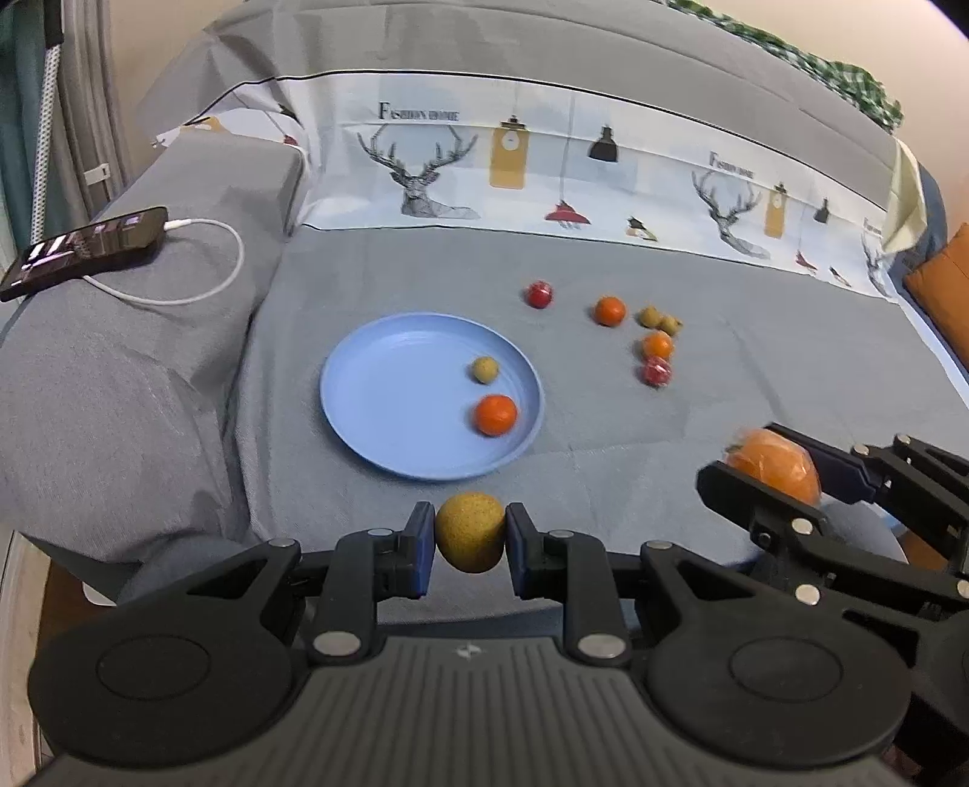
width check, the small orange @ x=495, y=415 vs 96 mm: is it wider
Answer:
nope
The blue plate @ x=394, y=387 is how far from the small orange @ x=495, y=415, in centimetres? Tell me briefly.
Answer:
The 3D distance between the small orange @ x=495, y=415 and the blue plate @ x=394, y=387 comes to 9.9 cm.
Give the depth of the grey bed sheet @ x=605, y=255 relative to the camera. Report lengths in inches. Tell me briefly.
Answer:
Looking through the camera, the grey bed sheet @ x=605, y=255 is about 25.5 in away.
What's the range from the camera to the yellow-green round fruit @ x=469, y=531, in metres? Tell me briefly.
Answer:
From the lens, the yellow-green round fruit @ x=469, y=531 is about 0.127 m away.
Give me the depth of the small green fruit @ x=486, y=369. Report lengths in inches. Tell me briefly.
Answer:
The z-distance from the camera to the small green fruit @ x=486, y=369 is 16.8 in.
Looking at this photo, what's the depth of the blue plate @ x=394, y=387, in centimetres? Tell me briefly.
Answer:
The blue plate @ x=394, y=387 is at a depth of 41.4 cm.
